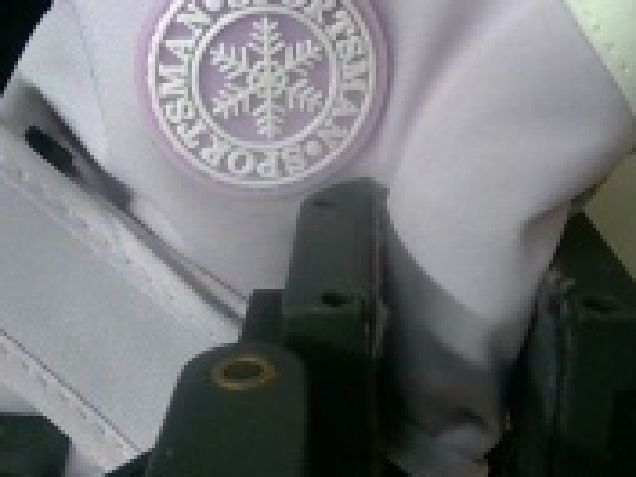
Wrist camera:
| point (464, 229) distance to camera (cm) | 8.4 |
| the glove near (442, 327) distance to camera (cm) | 8.7 |
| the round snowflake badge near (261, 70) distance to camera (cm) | 8.9 |
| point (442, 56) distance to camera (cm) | 8.2 |
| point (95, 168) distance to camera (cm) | 11.2 |
